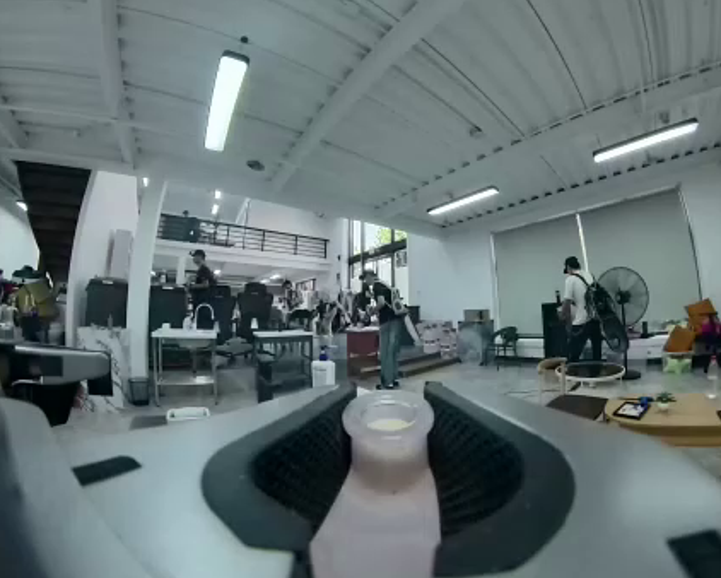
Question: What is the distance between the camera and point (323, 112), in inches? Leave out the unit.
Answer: 94.4

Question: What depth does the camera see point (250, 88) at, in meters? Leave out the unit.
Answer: 2.093

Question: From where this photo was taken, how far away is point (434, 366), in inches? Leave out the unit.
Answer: 206.0

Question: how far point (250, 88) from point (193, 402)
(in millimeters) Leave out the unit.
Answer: 3682

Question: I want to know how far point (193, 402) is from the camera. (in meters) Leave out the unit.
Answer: 2.971

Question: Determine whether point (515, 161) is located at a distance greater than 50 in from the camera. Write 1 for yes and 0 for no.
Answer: 1

